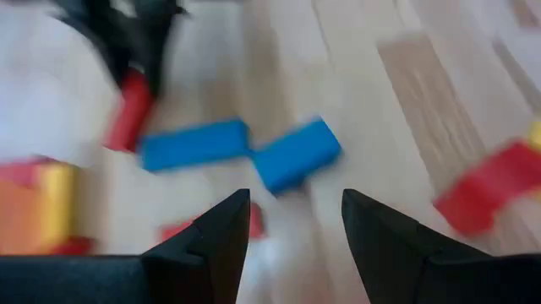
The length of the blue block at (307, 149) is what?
Around 2.3 inches.
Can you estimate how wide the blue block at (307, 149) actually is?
Around 1.3 inches.
